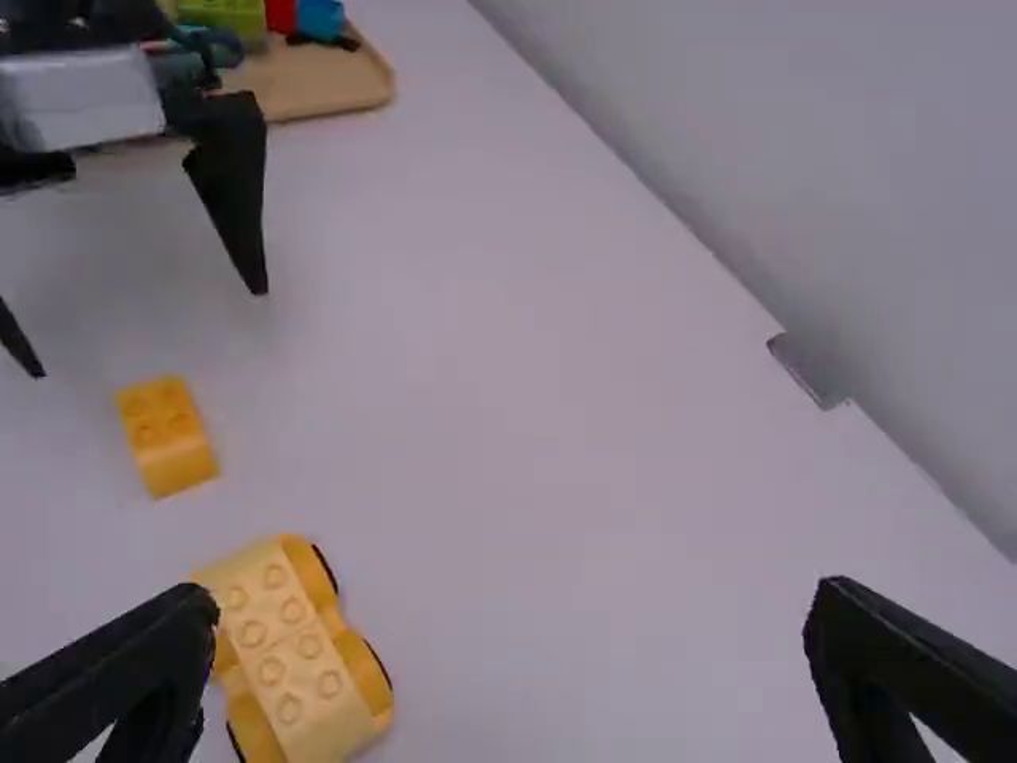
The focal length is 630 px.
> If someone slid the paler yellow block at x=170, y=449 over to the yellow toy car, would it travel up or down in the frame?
down
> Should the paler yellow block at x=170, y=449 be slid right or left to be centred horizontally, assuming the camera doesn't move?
right
